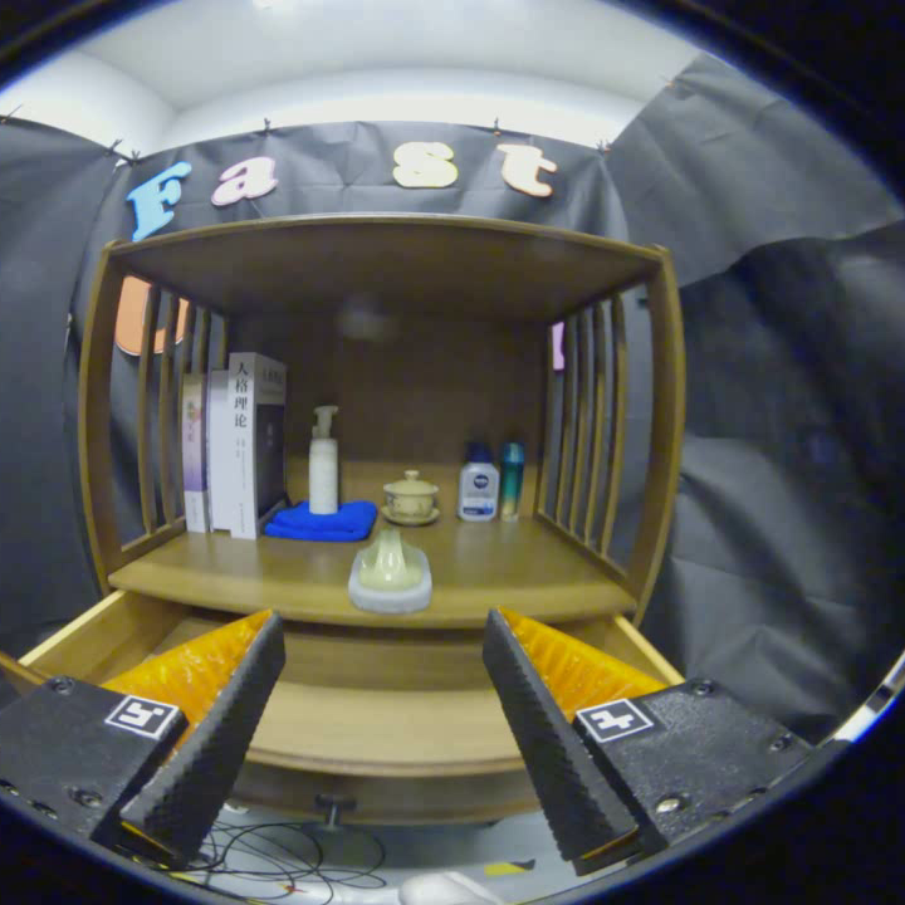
the pale vessel at (x=390, y=572) width: 72 mm.
measured distance the slim teal can at (x=512, y=480) to the pulled-out drawer at (x=383, y=723): 461 mm.
less depth (the pale vessel at (x=390, y=572) vs the table at (x=509, y=572)): The pale vessel.
far object the saucer at (x=411, y=521) vs the pulled-out drawer at (x=383, y=723): The saucer.
the white pump bottle at (x=323, y=460)/the folded blue cloth at (x=323, y=522) farther from lens: The white pump bottle.
